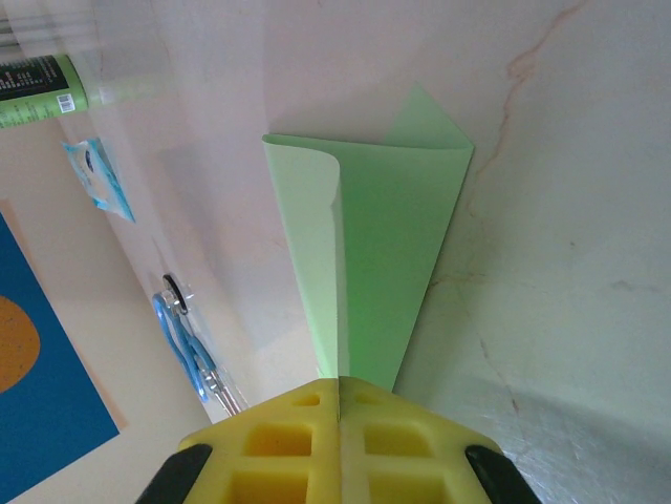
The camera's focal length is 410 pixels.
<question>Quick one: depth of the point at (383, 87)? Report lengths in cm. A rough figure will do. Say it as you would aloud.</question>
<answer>Nine centimetres.</answer>
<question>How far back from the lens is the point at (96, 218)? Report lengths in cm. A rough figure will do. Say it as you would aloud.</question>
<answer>Sixty-seven centimetres.</answer>
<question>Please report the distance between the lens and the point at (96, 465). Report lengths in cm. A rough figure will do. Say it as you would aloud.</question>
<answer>Sixty-three centimetres.</answer>
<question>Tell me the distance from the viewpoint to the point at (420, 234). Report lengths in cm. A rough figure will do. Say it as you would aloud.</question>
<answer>Nine centimetres.</answer>
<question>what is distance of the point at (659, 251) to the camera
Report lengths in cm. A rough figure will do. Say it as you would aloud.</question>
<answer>Six centimetres.</answer>
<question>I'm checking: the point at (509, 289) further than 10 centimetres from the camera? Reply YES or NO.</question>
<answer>NO.</answer>
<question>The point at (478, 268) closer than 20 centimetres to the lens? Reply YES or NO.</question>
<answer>YES.</answer>
